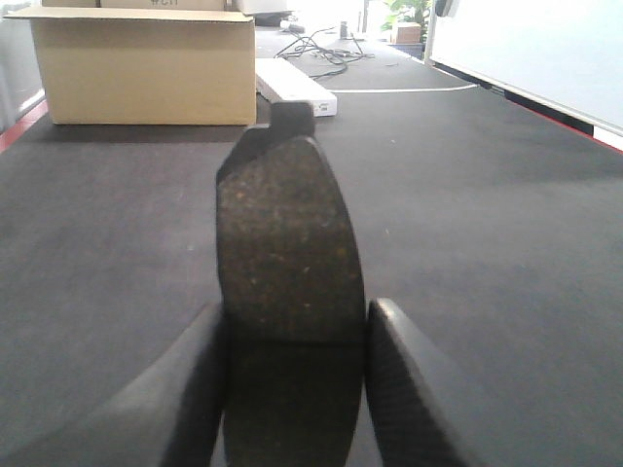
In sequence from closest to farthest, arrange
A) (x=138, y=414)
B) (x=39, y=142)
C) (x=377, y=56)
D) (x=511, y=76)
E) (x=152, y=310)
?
(x=138, y=414), (x=152, y=310), (x=39, y=142), (x=511, y=76), (x=377, y=56)

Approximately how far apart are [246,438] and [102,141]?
97.5cm

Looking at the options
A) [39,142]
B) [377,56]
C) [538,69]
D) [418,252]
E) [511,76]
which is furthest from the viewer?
[377,56]

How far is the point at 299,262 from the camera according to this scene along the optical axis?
110 millimetres

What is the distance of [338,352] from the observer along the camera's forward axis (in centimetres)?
11.4

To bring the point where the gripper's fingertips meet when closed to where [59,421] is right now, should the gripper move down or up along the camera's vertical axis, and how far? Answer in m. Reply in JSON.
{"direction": "down", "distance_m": 0.139}

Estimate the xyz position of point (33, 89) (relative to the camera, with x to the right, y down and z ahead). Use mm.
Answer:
(-686, -316, 1247)

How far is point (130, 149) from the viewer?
0.958 metres

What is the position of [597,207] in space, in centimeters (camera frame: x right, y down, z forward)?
(47.3, -0.8, 77.1)

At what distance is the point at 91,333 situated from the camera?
48.4 centimetres

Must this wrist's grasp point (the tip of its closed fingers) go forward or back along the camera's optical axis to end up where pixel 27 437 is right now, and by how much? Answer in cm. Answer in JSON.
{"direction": "forward", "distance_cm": 25.7}

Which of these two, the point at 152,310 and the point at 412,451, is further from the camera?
the point at 152,310

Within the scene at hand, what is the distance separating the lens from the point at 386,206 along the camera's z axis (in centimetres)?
75.7

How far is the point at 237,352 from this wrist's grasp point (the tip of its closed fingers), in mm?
20

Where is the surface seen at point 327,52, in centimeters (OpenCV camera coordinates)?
(11.8, -69.2, 207.2)

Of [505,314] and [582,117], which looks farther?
[582,117]

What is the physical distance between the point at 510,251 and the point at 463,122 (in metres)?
0.626

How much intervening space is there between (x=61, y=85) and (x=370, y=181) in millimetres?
690

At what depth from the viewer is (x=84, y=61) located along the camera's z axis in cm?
100.8

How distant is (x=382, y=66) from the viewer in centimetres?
182.8

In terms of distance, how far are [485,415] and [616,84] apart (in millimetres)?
1245

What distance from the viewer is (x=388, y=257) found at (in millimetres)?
622

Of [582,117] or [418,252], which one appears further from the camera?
[582,117]

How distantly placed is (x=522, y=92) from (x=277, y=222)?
1462mm

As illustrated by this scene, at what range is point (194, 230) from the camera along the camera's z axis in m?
0.674

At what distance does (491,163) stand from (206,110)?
2.024ft

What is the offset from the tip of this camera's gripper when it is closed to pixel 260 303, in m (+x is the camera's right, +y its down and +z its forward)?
(-0.009, -0.009, -0.009)
